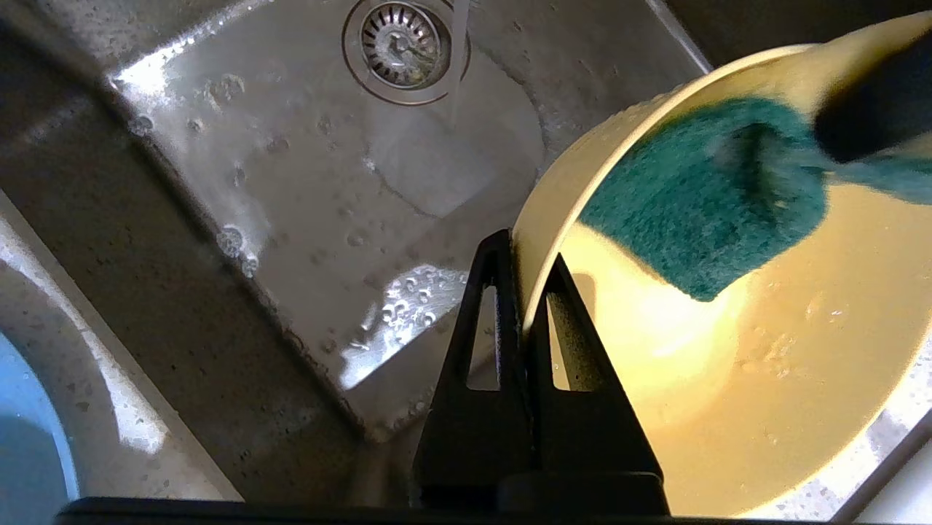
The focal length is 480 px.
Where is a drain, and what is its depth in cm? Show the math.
Position in the image: (396, 33)
Edges: (344, 52), (449, 52)
Size in pixels = 449 - 344 = 105 px
Actual size ≈ 9.4 cm
Distance from the camera = focal length · actual size / size in pixels = 480 · 9.4 / 105 = 43.0 cm
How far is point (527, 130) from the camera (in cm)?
43.8
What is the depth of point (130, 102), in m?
0.384
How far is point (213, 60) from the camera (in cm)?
39.9
